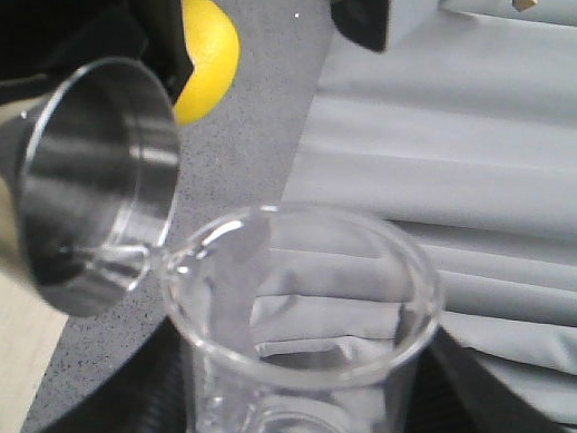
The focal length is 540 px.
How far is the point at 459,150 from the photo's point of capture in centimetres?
72.4

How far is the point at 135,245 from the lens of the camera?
120 millimetres

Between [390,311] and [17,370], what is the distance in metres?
0.25

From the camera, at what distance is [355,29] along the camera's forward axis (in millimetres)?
147

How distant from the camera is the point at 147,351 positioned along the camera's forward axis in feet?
0.32

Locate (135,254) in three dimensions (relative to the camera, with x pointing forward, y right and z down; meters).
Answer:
(0.119, -0.033, 0.008)

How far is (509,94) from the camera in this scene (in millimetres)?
730

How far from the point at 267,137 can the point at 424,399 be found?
0.56m

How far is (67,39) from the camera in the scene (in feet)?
0.41

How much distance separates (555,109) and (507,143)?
75 millimetres

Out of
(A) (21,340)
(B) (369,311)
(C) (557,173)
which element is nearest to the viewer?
(B) (369,311)

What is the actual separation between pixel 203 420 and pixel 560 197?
63.0cm

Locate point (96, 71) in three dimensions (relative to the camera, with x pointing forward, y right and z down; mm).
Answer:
(101, -35, -26)

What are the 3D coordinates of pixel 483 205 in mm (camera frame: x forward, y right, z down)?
(652, 235, -13)

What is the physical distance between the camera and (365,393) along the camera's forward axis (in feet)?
0.28

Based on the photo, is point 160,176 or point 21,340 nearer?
point 160,176

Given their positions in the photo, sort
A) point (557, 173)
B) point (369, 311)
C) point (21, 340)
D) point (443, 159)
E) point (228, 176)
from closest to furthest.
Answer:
point (369, 311) < point (21, 340) < point (228, 176) < point (557, 173) < point (443, 159)

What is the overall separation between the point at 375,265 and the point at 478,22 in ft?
2.44

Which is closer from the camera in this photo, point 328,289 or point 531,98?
point 328,289

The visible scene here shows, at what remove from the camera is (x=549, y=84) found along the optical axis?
713 mm

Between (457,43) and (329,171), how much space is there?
10.25 inches

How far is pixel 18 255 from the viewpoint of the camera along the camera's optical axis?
89mm

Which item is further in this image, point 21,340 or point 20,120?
point 21,340
